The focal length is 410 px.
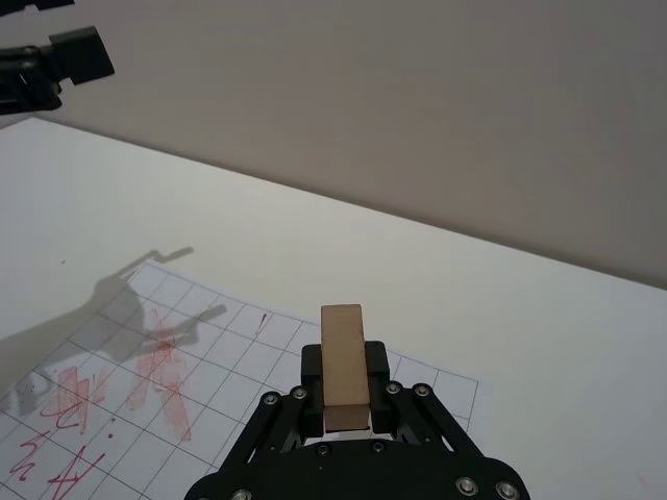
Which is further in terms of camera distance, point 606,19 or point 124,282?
point 124,282

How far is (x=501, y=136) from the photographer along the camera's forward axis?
316 millimetres

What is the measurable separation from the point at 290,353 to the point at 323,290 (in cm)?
6.0

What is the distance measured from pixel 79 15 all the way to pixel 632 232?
554 millimetres

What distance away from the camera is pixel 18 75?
0.174 meters

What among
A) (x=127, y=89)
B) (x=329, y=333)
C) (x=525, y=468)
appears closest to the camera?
(x=329, y=333)

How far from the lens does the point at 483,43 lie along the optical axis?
0.284 m

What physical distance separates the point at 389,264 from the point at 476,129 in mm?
128

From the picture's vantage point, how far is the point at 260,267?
34.5 centimetres

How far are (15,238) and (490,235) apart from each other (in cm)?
44.5

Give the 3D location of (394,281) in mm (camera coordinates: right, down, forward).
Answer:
(47, 26, 331)

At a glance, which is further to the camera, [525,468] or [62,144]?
[62,144]

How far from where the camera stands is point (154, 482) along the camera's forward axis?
24.4cm

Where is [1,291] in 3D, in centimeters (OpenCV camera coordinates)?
(-28.4, 3.5, 34.5)

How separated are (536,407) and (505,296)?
0.087m

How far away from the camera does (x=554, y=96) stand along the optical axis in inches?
11.15

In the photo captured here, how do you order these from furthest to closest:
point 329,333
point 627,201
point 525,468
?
point 627,201 > point 525,468 > point 329,333

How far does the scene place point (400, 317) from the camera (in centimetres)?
30.9

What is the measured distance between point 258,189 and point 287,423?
31.7 cm

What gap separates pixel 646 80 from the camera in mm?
255

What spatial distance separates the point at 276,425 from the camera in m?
0.130

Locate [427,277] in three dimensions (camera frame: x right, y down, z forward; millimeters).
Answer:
(75, 22, 333)

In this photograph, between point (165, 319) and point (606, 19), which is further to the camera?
point (165, 319)
